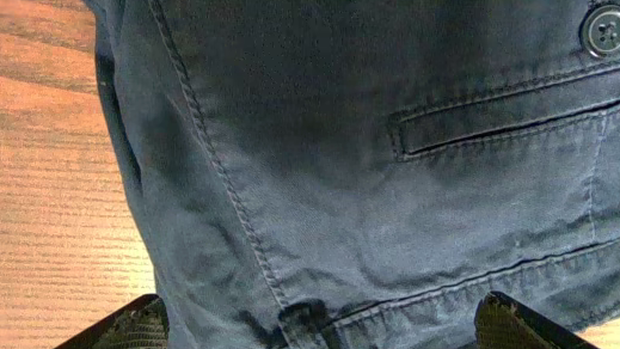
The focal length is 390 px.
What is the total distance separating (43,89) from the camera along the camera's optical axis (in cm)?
14.7

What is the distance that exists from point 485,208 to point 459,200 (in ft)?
0.040

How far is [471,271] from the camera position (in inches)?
6.14

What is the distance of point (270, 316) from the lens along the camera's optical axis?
0.495 feet

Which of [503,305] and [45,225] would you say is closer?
[503,305]

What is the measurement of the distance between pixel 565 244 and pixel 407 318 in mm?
72

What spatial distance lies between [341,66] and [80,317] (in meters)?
0.154

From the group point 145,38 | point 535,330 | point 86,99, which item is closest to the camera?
point 535,330

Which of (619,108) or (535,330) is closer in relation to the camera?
(535,330)

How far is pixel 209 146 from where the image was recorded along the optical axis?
131 mm

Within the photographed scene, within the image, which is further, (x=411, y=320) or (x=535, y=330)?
(x=411, y=320)

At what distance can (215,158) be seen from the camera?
0.132m

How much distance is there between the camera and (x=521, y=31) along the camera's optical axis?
0.421 feet

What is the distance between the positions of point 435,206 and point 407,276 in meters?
0.032

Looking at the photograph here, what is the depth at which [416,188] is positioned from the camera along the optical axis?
0.454 feet

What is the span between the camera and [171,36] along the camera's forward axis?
122 millimetres

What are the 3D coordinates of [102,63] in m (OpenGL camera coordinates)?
(-0.077, 0.041, -0.145)

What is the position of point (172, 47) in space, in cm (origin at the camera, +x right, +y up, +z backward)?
(-4.3, 4.0, -12.3)

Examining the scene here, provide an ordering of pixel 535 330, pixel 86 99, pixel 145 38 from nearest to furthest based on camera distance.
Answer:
pixel 535 330 → pixel 145 38 → pixel 86 99

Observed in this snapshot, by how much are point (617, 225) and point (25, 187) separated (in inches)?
9.45

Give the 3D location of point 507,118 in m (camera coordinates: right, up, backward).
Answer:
(0.070, 0.020, -0.135)

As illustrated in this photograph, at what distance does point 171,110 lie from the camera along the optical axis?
13.1 centimetres

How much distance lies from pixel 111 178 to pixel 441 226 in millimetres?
131
